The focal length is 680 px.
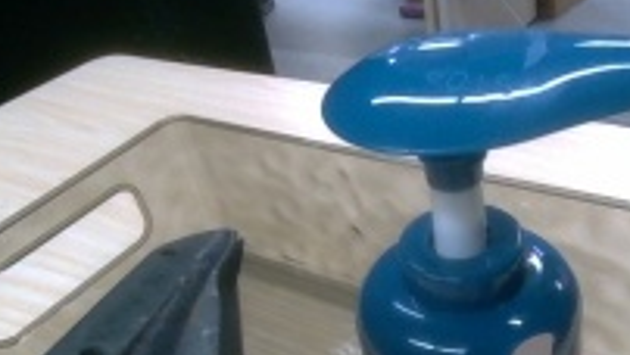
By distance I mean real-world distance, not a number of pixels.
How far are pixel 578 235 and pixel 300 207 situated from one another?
0.130 meters

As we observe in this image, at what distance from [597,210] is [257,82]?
36.5 centimetres

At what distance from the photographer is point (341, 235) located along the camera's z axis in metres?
0.308

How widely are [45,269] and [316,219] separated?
16.6 centimetres

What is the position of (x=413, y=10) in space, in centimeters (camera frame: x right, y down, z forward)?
(36.2, -60.2, 247.3)

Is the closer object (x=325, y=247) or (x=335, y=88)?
(x=335, y=88)

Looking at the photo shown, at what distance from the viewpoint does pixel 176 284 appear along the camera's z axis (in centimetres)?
8.4

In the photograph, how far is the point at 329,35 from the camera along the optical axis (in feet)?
8.107

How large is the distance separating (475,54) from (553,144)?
0.328m

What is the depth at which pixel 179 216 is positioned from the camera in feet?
1.114

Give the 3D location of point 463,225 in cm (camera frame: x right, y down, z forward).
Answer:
(2.2, 0.7, 9.9)

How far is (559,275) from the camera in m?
0.104

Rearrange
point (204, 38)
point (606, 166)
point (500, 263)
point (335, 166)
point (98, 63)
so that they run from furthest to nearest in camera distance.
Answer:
point (204, 38)
point (98, 63)
point (606, 166)
point (335, 166)
point (500, 263)

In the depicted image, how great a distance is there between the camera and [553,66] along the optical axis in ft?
0.256

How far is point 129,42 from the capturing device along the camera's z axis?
1473 millimetres

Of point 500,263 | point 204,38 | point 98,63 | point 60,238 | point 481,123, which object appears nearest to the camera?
point 481,123

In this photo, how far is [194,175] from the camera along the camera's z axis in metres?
0.339

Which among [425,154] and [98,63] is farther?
[98,63]

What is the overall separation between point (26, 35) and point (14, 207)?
0.884 meters

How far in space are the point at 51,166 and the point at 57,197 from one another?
21.4 centimetres

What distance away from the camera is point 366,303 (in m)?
0.113

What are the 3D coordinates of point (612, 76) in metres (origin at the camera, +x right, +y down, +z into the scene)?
(0.035, -0.012, 0.076)

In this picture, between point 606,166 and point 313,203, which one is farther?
point 606,166
